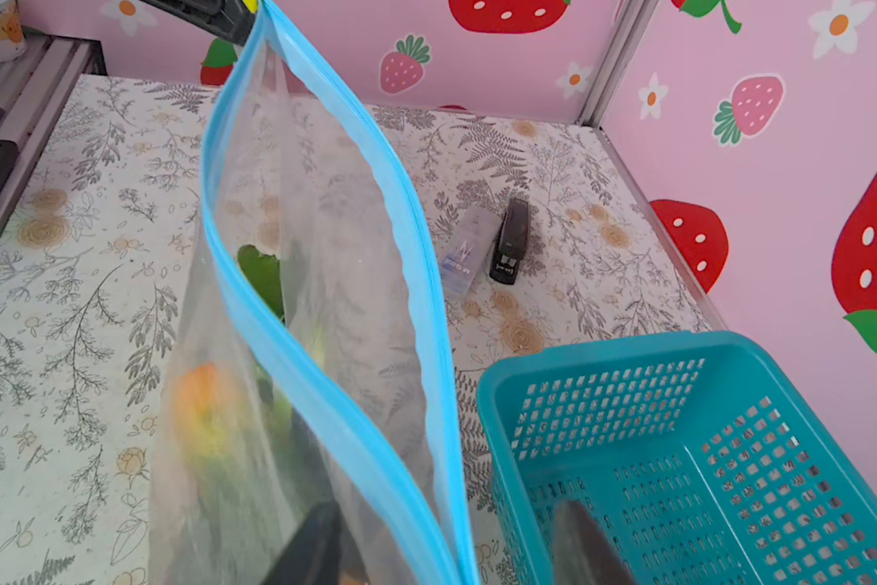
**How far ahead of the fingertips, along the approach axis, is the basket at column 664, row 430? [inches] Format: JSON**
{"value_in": 11.4}

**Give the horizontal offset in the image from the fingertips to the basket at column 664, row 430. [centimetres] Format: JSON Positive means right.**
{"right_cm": 19.9}

